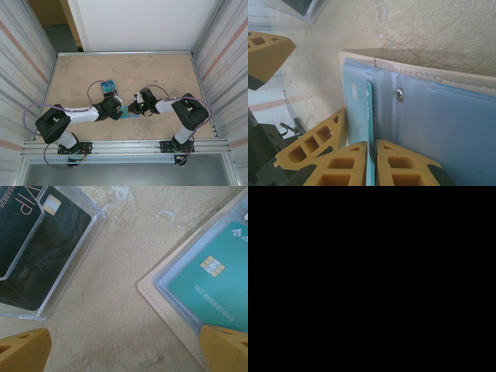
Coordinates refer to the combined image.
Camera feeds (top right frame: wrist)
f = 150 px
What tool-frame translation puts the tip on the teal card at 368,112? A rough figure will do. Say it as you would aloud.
left: two millimetres, up: nineteen millimetres, forward: nine millimetres

